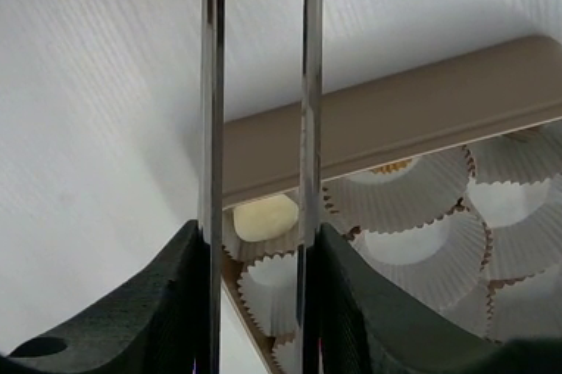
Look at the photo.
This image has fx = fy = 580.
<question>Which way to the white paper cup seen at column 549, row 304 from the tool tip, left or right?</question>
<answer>right</answer>
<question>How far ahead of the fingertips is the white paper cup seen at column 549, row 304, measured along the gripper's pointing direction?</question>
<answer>approximately 0.071 metres</answer>
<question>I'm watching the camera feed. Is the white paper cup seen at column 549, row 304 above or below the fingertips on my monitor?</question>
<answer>below</answer>
